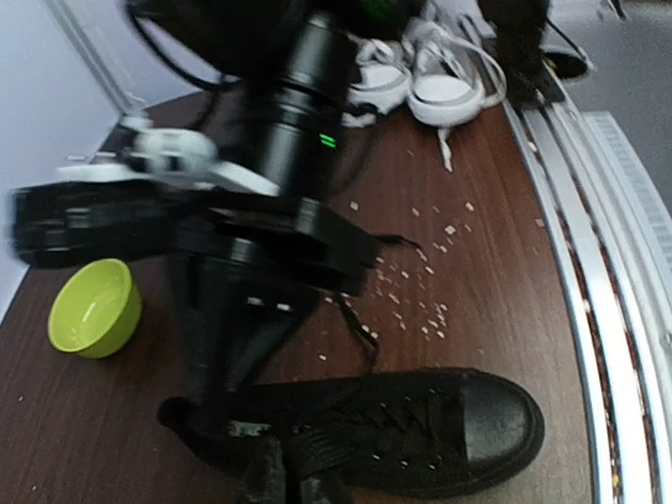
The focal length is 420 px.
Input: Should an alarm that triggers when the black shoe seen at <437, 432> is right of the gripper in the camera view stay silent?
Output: no
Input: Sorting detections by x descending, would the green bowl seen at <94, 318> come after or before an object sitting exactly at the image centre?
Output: after
